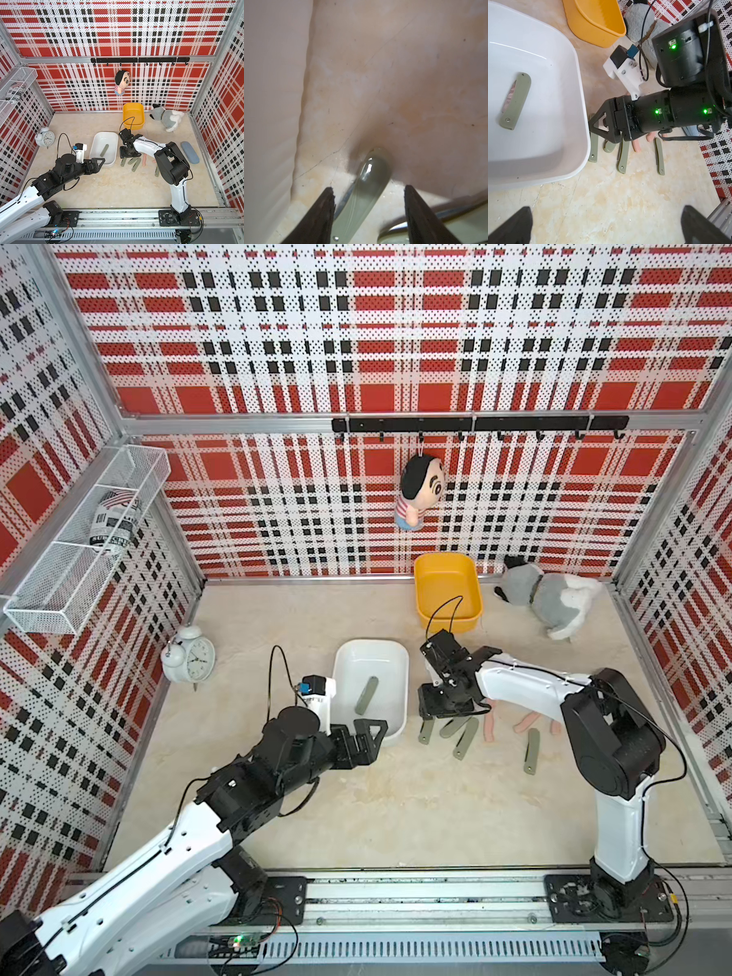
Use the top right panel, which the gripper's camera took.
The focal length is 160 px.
What's the planar correction from the current tool axis to the white storage box located at (502, 49)?
A. right: 179 mm, then down: 78 mm B. left: 179 mm, then down: 78 mm C. right: 179 mm, then up: 78 mm D. left: 179 mm, then up: 78 mm
D
What's the approach distance from the fingertips to the white storage box located at (502, 49)?
A. 236 mm B. 923 mm C. 372 mm D. 586 mm
A
